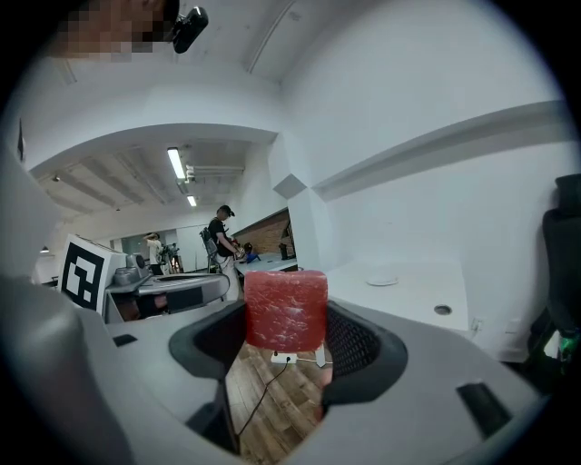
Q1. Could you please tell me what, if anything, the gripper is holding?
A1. The gripper is holding a red block-shaped object with a shiny, uneven surface between its jaws.

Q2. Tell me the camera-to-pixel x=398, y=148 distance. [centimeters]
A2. 61.8 cm

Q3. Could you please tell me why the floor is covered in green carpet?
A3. It's actually brown wood-look flooring.

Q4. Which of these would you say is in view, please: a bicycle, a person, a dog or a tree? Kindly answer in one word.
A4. Person

